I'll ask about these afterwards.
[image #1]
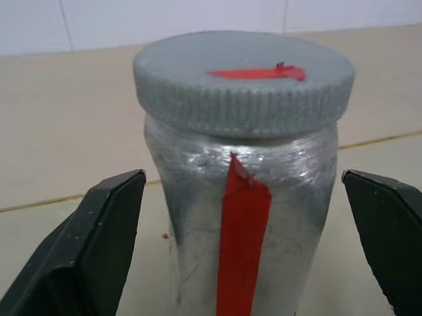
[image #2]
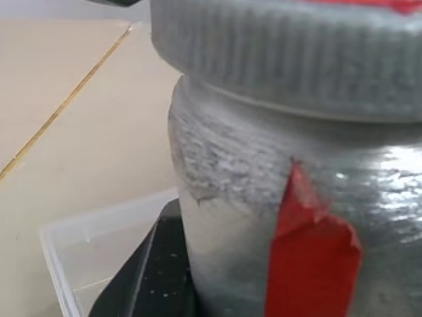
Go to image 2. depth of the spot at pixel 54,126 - 432 mm
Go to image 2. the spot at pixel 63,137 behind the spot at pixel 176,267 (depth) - 348 mm
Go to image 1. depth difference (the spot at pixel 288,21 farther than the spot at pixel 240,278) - 514 mm
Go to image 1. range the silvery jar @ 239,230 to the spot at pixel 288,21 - 610 mm
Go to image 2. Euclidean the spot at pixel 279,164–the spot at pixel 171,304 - 24 mm
